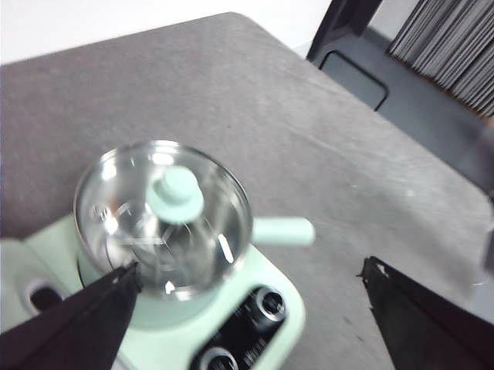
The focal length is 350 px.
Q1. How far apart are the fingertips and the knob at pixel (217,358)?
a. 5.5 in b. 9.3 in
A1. b

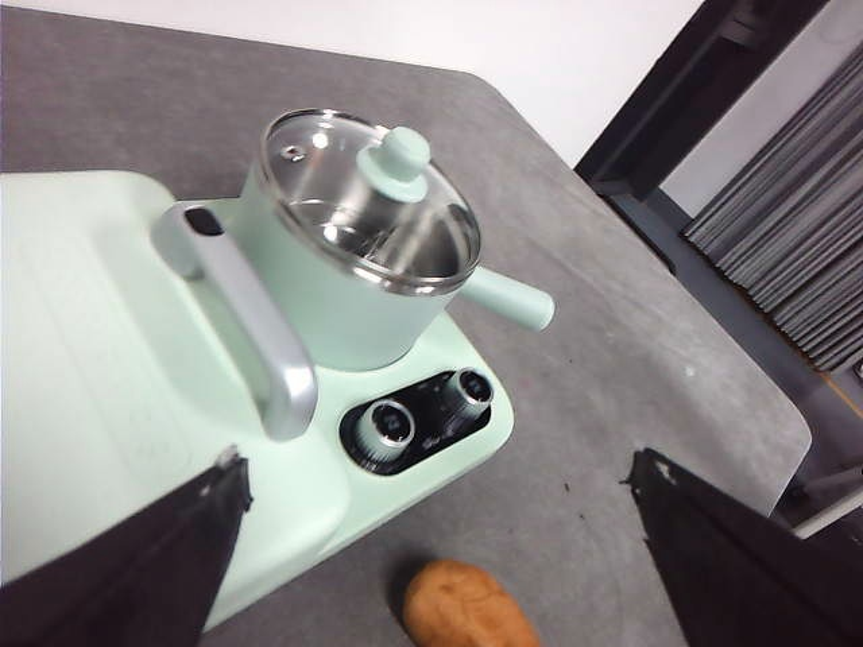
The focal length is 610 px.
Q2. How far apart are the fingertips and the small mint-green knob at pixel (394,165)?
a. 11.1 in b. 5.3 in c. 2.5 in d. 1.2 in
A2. a

